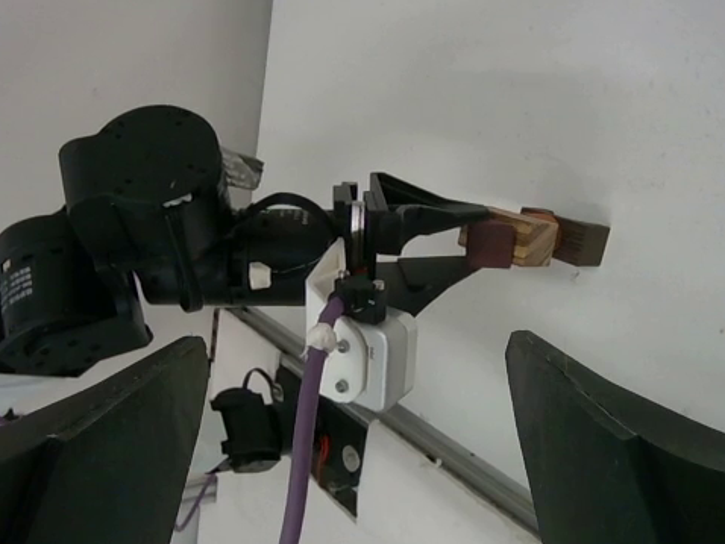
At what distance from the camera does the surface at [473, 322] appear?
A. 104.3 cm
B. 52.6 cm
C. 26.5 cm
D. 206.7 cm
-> B
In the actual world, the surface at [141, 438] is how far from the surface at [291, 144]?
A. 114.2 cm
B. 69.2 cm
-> B
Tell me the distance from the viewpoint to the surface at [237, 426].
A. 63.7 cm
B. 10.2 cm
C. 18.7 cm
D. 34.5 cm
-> A
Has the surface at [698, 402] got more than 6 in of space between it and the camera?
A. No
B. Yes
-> B
